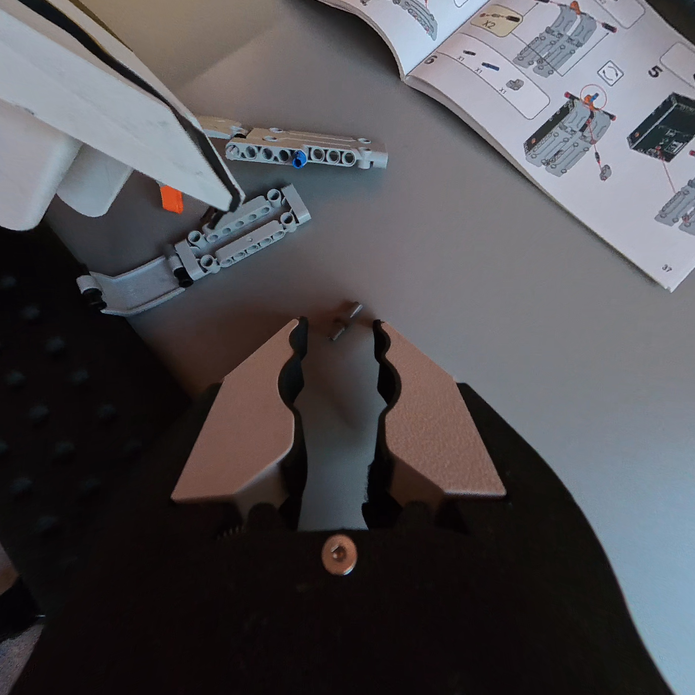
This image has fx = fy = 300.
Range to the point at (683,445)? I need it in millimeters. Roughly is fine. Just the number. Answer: 143
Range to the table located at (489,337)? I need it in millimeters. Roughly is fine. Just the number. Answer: 155
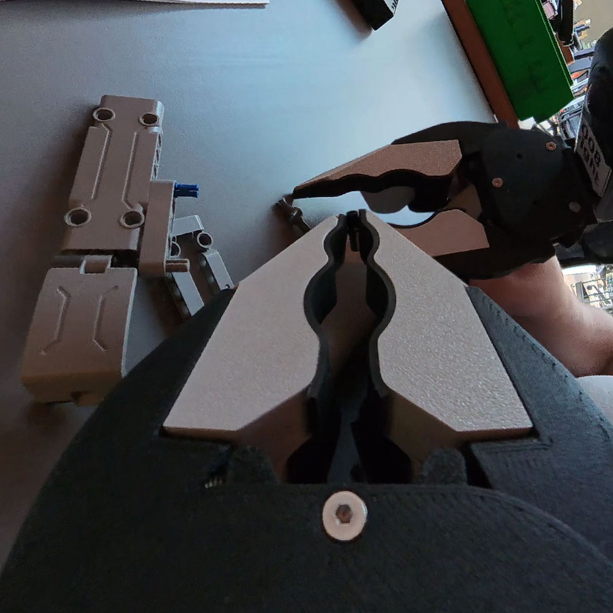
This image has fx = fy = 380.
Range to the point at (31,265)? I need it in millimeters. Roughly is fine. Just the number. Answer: 138
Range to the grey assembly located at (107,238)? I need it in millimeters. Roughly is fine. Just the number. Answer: 134
